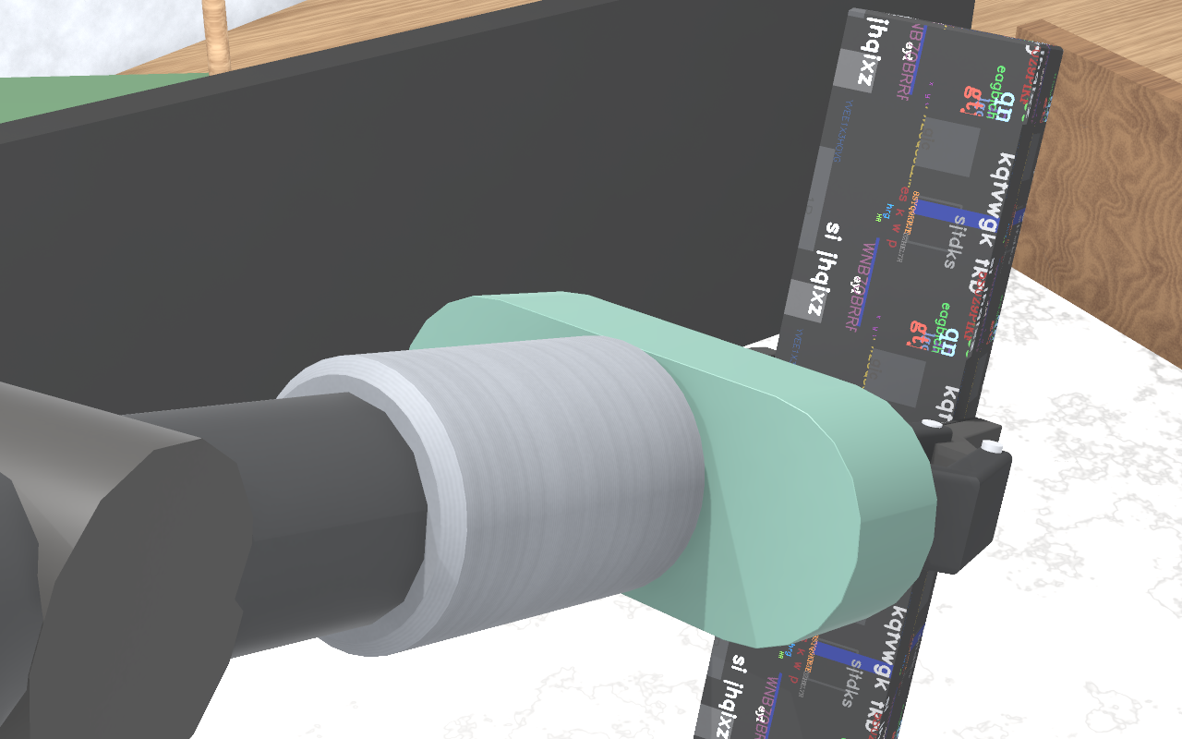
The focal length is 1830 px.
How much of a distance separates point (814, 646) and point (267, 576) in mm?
205

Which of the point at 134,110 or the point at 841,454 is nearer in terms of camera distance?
the point at 841,454

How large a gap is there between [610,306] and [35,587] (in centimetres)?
19.5

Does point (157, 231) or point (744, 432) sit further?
point (157, 231)

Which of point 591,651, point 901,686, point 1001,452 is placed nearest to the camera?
point 1001,452

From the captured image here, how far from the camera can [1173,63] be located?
3.53m

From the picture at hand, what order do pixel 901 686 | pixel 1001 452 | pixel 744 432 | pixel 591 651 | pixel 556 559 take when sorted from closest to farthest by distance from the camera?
pixel 556 559 → pixel 744 432 → pixel 1001 452 → pixel 901 686 → pixel 591 651

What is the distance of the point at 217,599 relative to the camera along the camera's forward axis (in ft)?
0.86

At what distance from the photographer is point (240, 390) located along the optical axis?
36.58 inches

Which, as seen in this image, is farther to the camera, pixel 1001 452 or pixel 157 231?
pixel 157 231

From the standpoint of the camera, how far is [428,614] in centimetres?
30.2

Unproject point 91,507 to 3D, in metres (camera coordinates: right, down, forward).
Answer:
(-0.062, 0.017, 0.228)

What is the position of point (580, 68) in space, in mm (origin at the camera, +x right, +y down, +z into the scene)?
(-6, -156, 954)

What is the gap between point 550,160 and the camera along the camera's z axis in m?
0.97

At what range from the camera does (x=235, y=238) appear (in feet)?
2.90

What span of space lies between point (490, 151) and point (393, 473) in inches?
26.17

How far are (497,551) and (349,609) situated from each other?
2.7 cm

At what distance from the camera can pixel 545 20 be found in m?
0.93

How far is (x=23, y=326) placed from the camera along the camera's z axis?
2.763 ft

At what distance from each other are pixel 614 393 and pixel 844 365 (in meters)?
0.11

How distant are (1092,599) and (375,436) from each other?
62.4cm

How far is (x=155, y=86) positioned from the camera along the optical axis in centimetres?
225.5

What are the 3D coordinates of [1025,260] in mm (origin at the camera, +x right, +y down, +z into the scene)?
(260, -65, 1099)
